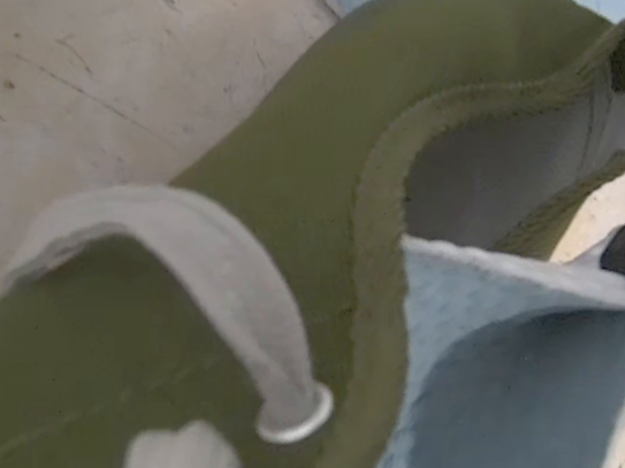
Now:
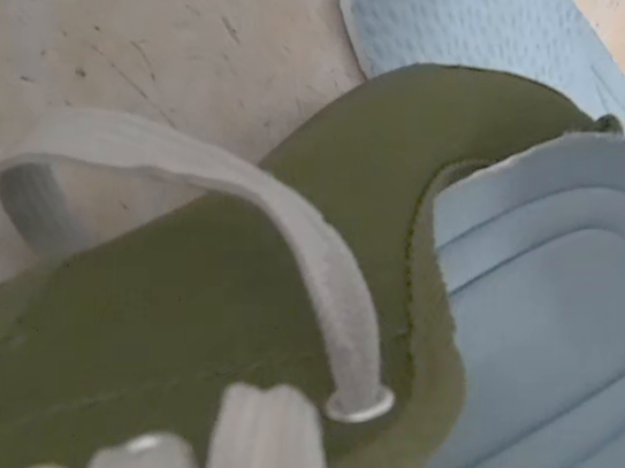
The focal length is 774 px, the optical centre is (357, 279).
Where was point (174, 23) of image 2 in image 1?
[103, 10]
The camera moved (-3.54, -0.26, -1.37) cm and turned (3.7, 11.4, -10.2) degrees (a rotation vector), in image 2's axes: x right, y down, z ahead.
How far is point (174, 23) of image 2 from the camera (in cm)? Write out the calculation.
In image 1: (103, 10)
Lens distortion: small, but non-square pixels can throw off triangulation
Depth by eye: about 16.4 cm
